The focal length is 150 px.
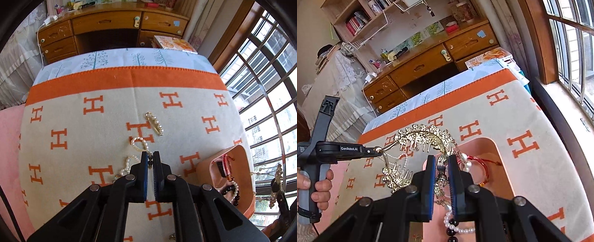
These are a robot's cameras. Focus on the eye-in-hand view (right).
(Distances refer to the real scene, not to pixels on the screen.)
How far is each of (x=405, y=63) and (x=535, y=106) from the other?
97.9 cm

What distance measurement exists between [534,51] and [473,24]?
0.424m

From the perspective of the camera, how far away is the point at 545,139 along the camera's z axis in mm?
215

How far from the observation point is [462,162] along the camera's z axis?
0.134 meters

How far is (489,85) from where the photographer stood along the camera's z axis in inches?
15.70

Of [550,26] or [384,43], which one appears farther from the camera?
[384,43]

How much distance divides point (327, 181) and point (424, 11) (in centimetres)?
152.2

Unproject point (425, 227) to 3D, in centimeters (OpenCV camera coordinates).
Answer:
(-2.6, 14.8, 17.0)

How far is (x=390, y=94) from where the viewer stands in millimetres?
1216

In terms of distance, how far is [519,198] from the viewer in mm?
68

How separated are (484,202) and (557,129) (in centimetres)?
86.7

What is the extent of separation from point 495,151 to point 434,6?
1450mm

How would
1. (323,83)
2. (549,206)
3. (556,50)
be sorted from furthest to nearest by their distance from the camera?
1. (323,83)
2. (556,50)
3. (549,206)

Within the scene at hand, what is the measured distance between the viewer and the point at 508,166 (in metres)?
0.223

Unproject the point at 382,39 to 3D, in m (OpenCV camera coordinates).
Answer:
(-0.675, -0.878, 1.361)

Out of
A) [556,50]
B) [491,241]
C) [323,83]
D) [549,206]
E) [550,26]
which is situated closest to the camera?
[491,241]

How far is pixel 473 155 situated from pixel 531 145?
106 mm

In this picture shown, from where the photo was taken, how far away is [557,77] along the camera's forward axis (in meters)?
0.696

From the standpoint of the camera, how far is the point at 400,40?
4.512 ft

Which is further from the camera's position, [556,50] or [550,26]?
[556,50]

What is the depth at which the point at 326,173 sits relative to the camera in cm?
18.1

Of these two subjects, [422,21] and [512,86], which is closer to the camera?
[512,86]

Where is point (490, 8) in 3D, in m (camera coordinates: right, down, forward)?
(0.280, -0.681, 0.704)
